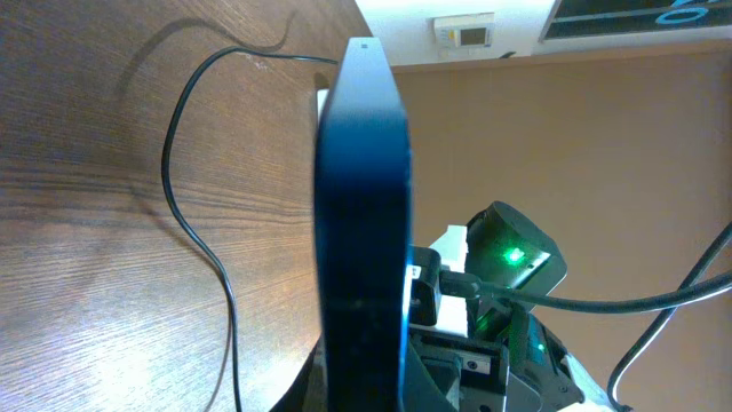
[request] Distance of point <213, 291> from the lens? (in mm) Tell me briefly.
[reply] Maybe 330 millimeters.
[request] Distance of point <544, 244> from the lens? (in mm) Tell me briefly.
[reply] Maybe 273 millimeters.
[request] Distance of point <267, 62> from the lens? (in mm) Tell me briefly.
[reply] Maybe 404 millimeters.
[request] Distance of point <233, 317> from the lens? (in mm) Tell me briefly.
[reply] Maybe 362 millimeters.
